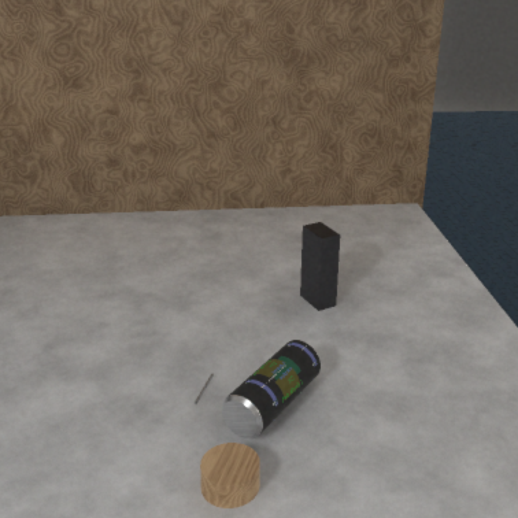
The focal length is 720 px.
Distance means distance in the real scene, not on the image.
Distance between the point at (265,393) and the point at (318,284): 265 millimeters
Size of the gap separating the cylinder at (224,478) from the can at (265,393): 32 millimeters
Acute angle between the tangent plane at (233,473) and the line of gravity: 90 deg
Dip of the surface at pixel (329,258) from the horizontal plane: 90 deg
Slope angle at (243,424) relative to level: 90 deg
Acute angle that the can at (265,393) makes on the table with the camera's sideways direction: 56 deg
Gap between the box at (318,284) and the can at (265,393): 149 millimeters
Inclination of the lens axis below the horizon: 27 deg
